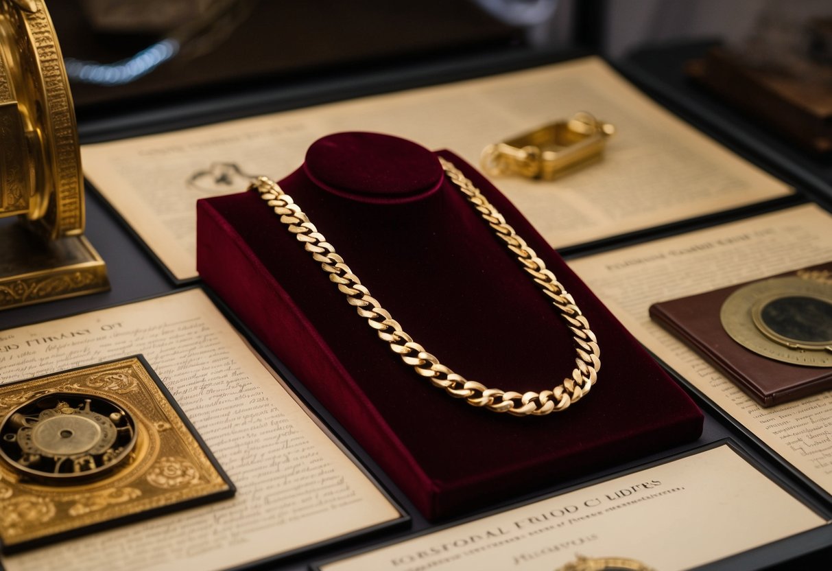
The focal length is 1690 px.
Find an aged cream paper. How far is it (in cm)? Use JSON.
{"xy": [456, 123], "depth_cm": 99.3}
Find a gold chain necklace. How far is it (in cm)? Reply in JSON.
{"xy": [417, 349], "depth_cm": 71.8}
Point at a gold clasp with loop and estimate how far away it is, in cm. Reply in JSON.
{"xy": [550, 148], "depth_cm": 97.1}
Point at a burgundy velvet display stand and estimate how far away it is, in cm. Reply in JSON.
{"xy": [438, 316], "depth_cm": 73.8}
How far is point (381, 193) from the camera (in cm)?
75.1
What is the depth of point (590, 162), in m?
0.96
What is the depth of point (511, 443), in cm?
69.8
